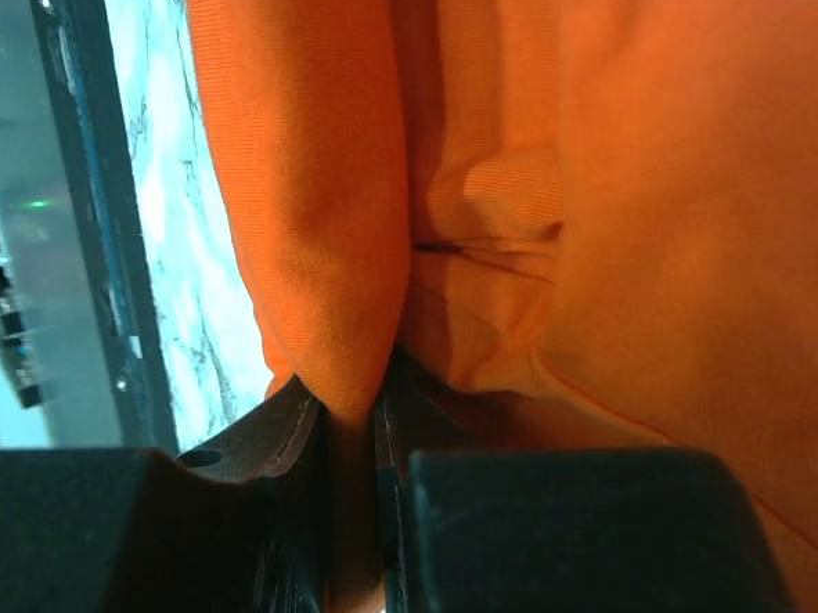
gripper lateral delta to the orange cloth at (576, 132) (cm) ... right 4
